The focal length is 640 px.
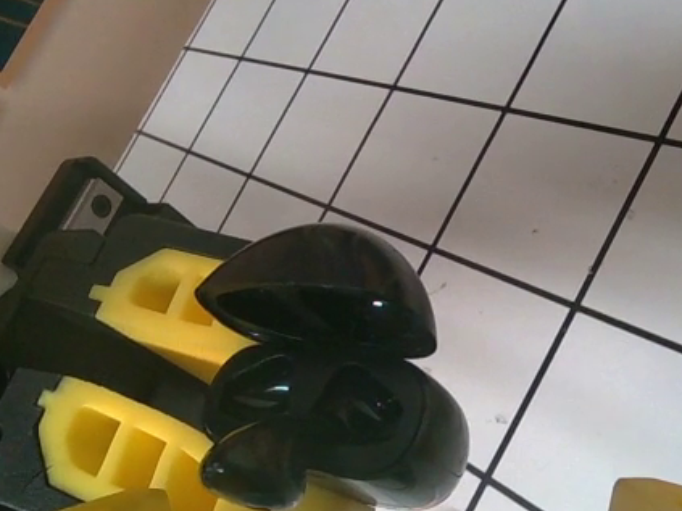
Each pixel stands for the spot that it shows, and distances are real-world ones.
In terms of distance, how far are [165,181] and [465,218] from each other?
0.327 m

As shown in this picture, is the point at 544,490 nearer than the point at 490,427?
Yes

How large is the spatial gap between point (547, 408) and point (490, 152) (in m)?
0.163

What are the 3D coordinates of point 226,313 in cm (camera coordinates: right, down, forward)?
(-2.0, 1.0, 11.1)

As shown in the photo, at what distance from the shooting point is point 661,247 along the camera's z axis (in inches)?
12.20

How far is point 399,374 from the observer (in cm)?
10.2

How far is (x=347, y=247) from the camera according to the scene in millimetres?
103

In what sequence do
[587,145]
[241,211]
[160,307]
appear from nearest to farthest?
[160,307]
[587,145]
[241,211]

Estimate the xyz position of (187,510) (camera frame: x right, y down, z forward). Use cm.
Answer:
(-2.8, 4.6, 11.5)

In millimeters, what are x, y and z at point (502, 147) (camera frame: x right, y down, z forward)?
(100, -66, 391)

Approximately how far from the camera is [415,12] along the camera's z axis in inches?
19.15

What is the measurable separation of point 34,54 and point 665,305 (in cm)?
63.2

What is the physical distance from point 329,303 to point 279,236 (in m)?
0.017

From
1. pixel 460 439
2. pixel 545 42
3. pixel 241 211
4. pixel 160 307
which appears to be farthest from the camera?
pixel 241 211

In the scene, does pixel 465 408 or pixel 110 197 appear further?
pixel 465 408

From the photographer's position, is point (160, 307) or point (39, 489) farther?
point (160, 307)

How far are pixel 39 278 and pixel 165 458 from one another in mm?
56

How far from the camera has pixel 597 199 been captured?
0.341 metres

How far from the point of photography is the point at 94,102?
27.87 inches

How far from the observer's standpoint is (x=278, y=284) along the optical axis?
0.336ft

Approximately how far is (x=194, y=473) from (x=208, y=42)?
1.974 feet

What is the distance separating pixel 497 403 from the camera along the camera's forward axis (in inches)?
13.00

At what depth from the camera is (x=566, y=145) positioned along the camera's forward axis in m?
0.365
